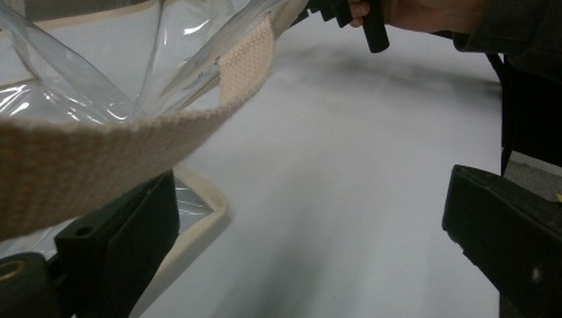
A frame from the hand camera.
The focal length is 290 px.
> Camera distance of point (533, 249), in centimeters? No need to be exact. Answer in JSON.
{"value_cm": 6}
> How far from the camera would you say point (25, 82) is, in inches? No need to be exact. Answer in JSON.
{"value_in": 10}
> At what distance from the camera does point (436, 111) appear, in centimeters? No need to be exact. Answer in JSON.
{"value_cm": 30}
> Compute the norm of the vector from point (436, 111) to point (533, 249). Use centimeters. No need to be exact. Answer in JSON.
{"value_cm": 28}
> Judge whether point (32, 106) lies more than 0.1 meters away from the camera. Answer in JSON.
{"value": true}
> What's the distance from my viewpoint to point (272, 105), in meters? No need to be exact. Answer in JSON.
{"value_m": 0.27}
